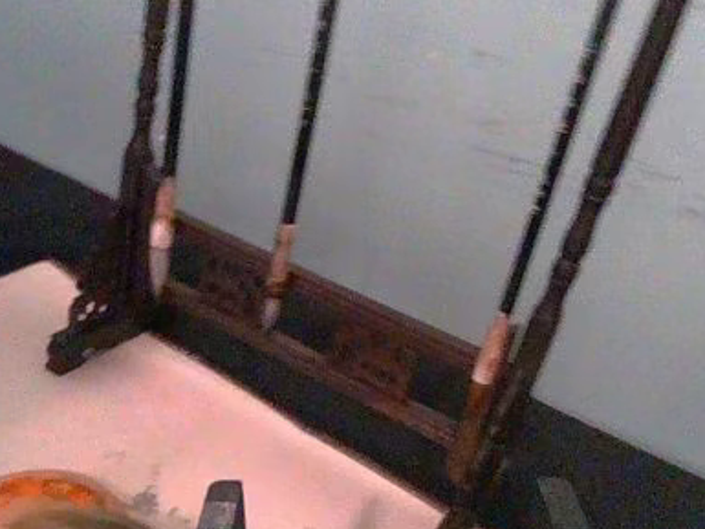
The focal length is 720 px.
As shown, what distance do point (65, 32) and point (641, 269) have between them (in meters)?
0.548

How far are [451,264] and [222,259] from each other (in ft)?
0.624

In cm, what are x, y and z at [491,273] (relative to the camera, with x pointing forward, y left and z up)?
(52.3, -10.1, -0.7)

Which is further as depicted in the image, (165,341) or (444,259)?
(444,259)

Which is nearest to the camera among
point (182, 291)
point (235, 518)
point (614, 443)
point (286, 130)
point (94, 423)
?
point (235, 518)

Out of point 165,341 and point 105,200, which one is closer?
point 165,341

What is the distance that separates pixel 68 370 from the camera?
1.475ft

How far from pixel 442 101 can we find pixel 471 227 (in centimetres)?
9.2

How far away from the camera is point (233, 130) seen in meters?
0.605

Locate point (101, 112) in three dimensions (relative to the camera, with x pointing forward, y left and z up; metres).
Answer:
(0.680, 0.236, 0.143)

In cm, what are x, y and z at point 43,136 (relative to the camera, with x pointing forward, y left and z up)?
(73.4, 31.5, 13.0)

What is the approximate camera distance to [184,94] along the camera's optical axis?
15.42 inches

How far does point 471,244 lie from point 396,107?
0.113 m

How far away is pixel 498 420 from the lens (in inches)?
13.19

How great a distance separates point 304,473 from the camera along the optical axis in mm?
406

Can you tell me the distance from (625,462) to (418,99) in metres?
0.286

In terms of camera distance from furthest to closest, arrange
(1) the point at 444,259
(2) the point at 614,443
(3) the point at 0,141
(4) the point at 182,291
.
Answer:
(3) the point at 0,141 > (1) the point at 444,259 > (2) the point at 614,443 > (4) the point at 182,291

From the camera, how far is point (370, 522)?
15.03 inches

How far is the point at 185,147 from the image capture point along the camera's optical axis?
0.638 meters

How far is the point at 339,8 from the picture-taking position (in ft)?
1.715

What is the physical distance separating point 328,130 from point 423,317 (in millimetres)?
162

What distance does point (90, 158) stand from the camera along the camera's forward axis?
705 mm

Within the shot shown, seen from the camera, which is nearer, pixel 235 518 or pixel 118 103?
pixel 235 518
